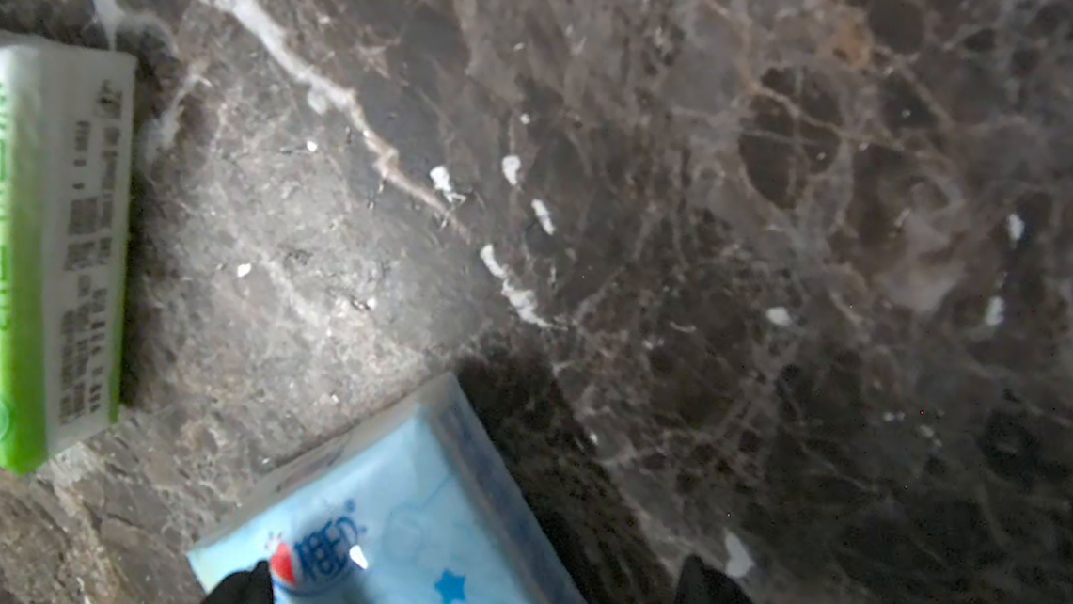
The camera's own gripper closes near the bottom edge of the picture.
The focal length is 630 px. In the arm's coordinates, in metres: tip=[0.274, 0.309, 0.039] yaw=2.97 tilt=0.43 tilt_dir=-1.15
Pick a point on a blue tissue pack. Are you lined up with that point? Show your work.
Blue tissue pack: at (432, 591)
Going straight down, the gripper lands at: (473, 586)
Error right in the image ~ -0.006 m
Error up in the image ~ -0.001 m
Image right, in the arm's axes = (cos(yaw), sin(yaw)) = (cos(2.97), sin(2.97)) = (-0.985, 0.171)
Image up, in the arm's axes = (-sin(yaw), cos(yaw)) = (-0.171, -0.985)
Move = error right * image right + error up * image up = -0.006 * (-0.985, 0.171) + (-0.001) * (-0.171, -0.985) = (0.006, 0.000) m
Goal = tip + move = (0.274, 0.309) + (0.006, 0.000) = (0.280, 0.309) m
Distance to move = sqrt(0.006**2 + 0.000**2) = 0.006 m
Lined up (within 0.02 m)? 0.006 < 0.02, so yes
